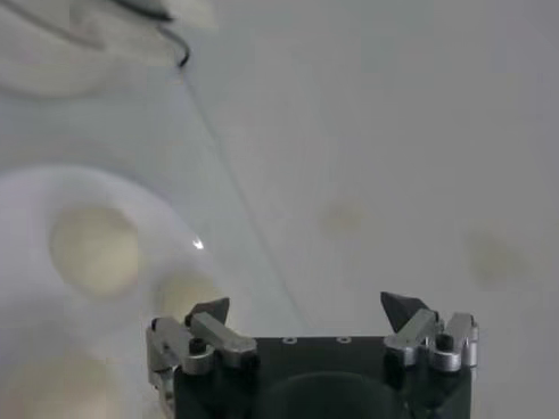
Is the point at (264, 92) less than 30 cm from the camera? No
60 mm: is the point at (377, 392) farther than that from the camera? Yes
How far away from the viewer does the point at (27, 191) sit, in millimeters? 305 mm
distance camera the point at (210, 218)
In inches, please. 21.2 in
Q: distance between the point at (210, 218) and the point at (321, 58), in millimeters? 302 mm
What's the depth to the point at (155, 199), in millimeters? 421 mm
